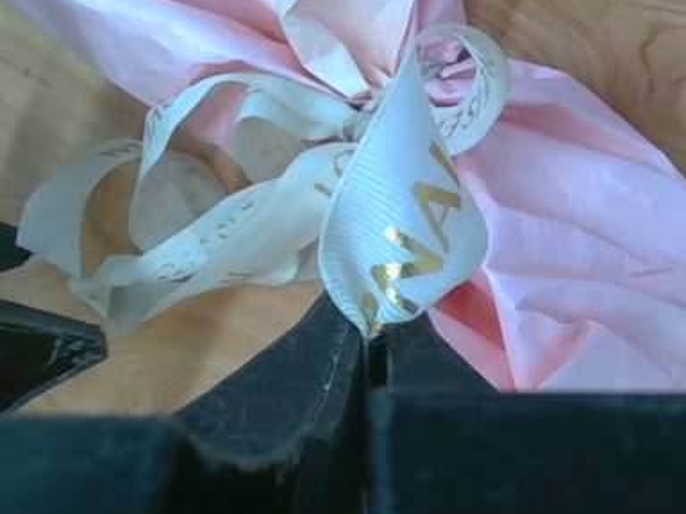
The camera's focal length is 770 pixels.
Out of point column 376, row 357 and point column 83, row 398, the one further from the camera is point column 83, row 398.
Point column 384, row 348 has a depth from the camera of 10 cm.
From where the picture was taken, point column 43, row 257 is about 35 cm away.
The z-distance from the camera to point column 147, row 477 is 4 cm.
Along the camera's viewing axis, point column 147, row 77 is 25 cm out.
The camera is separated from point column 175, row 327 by 32 cm.
